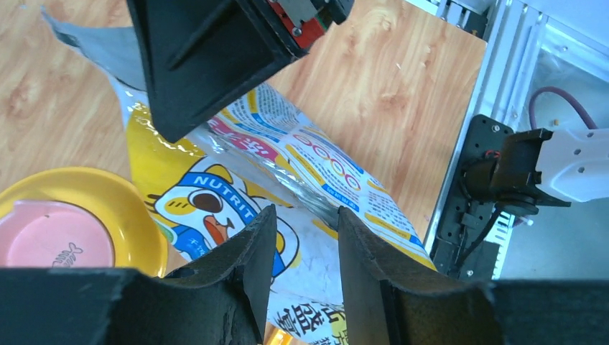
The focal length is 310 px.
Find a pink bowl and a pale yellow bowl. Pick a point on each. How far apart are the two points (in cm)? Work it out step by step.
Pink bowl: pixel (54, 236), depth ~ 35.1 cm
Pale yellow bowl: pixel (87, 187), depth ~ 35.2 cm
Difference in the image plane ~ 6.9 cm
Depth difference = 35.2 - 35.1 = 0.1 cm
Total distance = sqrt(difference in the image plane**2 + depth difference**2) = sqrt(6.9**2 + 0.1**2) = 6.9 cm
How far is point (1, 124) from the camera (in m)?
0.366
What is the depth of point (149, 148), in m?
0.196
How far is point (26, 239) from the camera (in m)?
0.344
